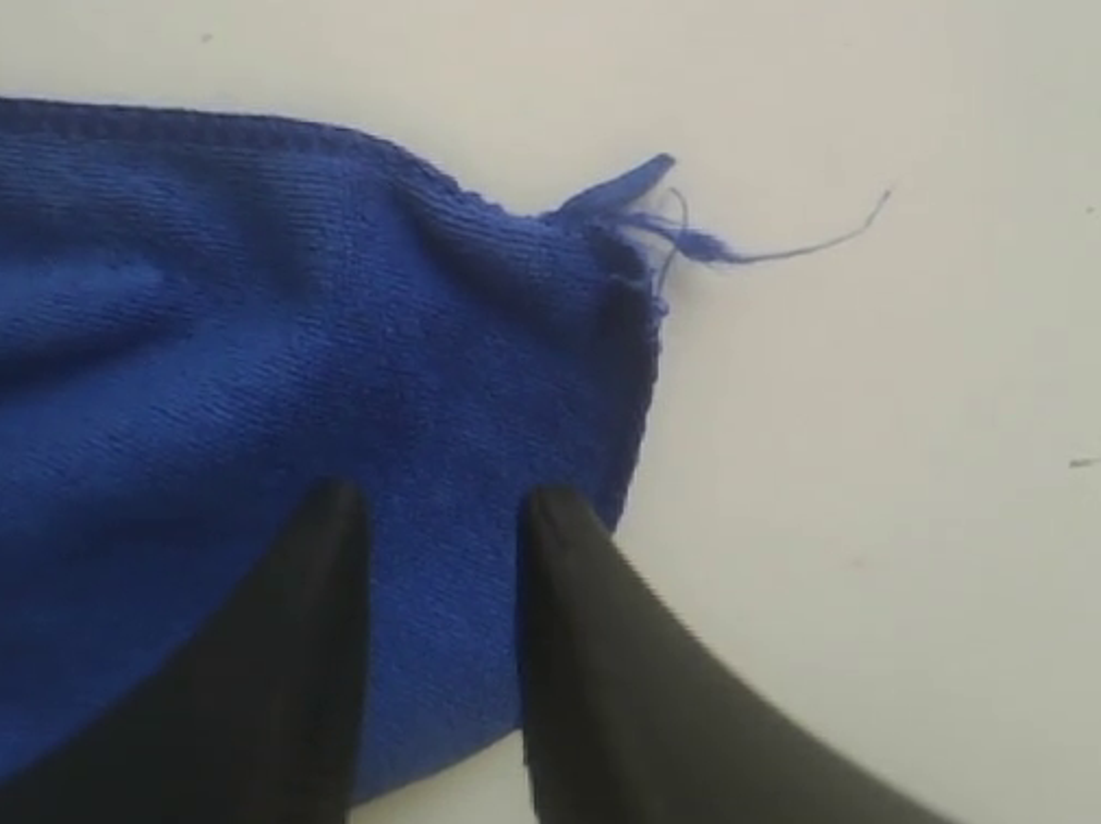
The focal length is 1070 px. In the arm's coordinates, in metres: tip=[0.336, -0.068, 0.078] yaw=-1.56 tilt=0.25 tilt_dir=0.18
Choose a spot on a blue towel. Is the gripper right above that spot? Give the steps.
Blue towel: at (64, 343)
Spot straight below the gripper: (445, 422)
Offset right in the picture ≈ -0.066 m
Offset up in the picture ≈ 0.013 m
Picture right, in the arm's axes = (cos(yaw), sin(yaw)) = (cos(-1.56), sin(-1.56)) = (0.011, -1.000)
Picture up, in the arm's axes = (-sin(yaw), cos(yaw)) = (1.000, 0.011)
Move = offset right · picture right + offset up · picture up = -0.066 · (0.011, -1.000) + 0.013 · (1.000, 0.011) = (0.012, 0.066) m
New position = tip + move = (0.336, -0.068) + (0.012, 0.066) = (0.348, -0.002) m
Distance to move = √(0.012² + 0.066²) = 0.067 m
Lined up (within 0.02 m)? 0.067 ≥ 0.02, so no
